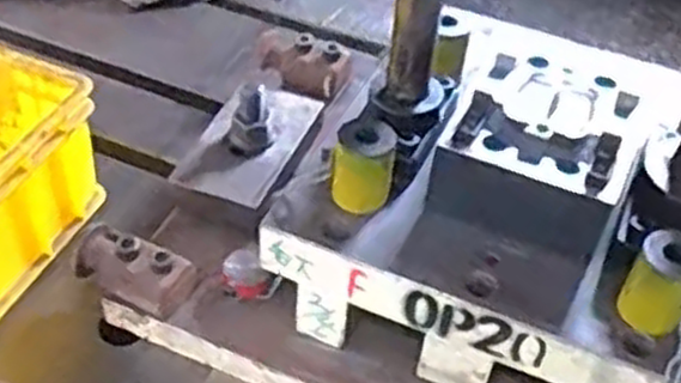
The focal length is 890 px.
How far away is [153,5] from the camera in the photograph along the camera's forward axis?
42.91 inches

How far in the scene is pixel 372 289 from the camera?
2.032 ft

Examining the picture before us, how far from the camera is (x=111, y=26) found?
1063 millimetres

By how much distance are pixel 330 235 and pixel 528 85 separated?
179 millimetres

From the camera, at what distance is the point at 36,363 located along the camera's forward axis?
70.7 cm

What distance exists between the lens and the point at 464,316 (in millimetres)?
595

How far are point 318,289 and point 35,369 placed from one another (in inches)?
9.79

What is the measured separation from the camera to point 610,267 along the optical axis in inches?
23.77

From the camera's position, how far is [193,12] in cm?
108.9

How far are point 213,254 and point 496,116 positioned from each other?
0.276 meters

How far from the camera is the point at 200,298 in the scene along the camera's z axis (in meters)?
0.705

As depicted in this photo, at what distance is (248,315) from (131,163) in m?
0.268

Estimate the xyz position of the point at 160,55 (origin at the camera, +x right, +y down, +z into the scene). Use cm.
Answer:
(-20.5, -15.2, 102.9)

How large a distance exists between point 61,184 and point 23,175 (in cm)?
8.1

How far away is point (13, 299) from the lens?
0.741 m

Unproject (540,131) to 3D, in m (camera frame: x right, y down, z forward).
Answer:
(0.136, -0.040, 0.617)

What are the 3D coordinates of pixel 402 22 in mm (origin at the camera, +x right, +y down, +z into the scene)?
(44, -118, 649)
